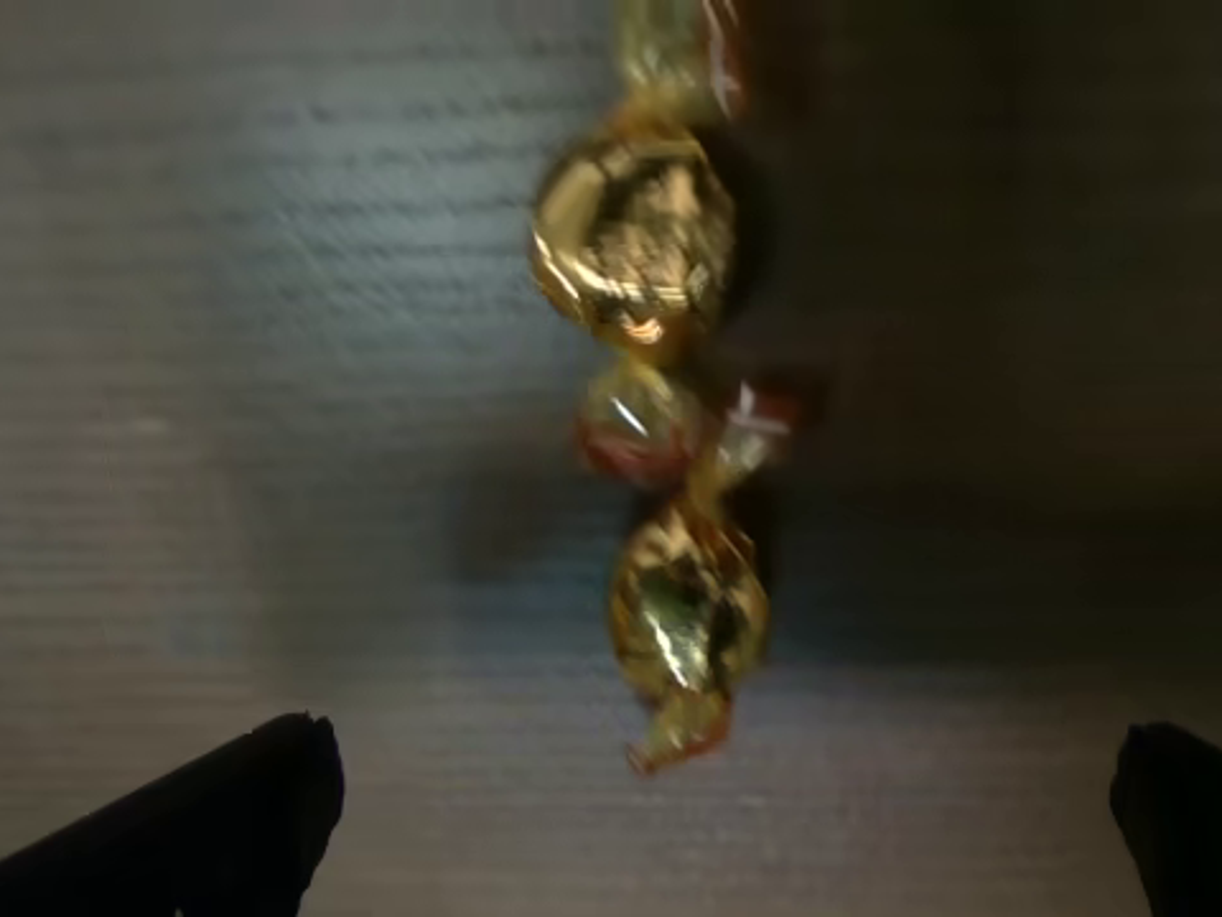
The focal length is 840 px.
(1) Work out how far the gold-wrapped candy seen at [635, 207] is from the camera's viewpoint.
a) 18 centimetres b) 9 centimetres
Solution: b)
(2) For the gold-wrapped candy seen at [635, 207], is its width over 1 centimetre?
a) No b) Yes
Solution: b)
